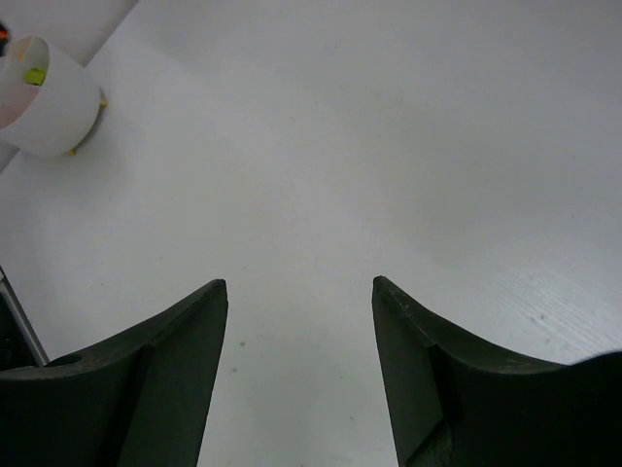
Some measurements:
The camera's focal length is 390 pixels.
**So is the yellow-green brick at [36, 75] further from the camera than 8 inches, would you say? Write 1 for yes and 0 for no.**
1

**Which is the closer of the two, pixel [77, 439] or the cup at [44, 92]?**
Pixel [77, 439] is nearer the lens.

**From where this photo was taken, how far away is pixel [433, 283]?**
Estimated at 13.2 inches.

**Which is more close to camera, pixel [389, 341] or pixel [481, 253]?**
Pixel [389, 341] is in front.

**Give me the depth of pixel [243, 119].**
The camera is 18.2 inches from pixel [243, 119].

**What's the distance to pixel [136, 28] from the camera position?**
23.2 inches from the camera.

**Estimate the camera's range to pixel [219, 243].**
Its depth is about 16.9 inches.

